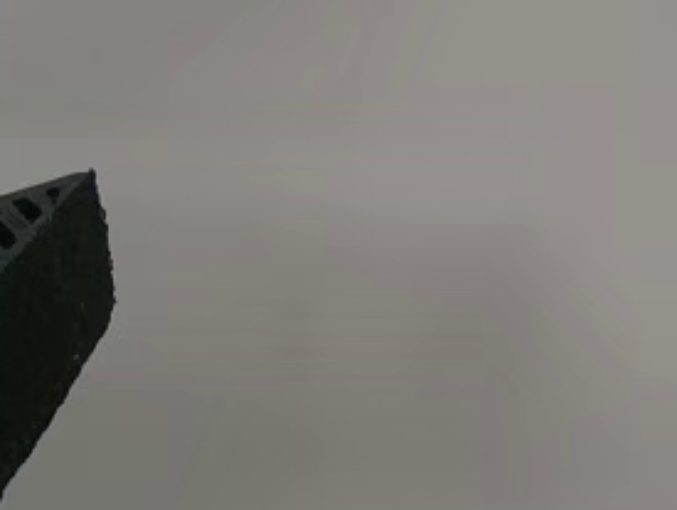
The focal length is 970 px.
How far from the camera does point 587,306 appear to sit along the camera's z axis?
303 millimetres

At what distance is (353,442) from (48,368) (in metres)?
0.18

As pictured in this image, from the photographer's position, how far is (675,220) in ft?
1.04

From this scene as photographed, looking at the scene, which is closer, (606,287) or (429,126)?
(606,287)

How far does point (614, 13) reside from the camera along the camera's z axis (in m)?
0.37

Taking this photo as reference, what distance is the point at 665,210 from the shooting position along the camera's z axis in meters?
0.32

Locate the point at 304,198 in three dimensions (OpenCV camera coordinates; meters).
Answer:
(-0.011, -0.020, 0.341)

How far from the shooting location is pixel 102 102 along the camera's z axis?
37.9 centimetres

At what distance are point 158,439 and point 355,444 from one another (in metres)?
0.06

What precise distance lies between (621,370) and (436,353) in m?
0.06

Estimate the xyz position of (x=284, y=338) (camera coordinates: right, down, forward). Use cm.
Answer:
(-1.6, 2.6, 31.1)

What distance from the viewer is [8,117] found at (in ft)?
1.25

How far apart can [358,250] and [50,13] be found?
0.18m

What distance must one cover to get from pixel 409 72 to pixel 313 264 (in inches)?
3.62

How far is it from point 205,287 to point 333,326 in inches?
1.79

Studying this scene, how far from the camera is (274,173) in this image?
34.9cm

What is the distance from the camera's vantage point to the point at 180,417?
11.83 inches

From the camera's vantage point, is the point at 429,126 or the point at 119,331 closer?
the point at 119,331

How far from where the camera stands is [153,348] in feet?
1.04

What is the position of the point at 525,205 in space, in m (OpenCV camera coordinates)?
(0.065, -0.017, 0.328)
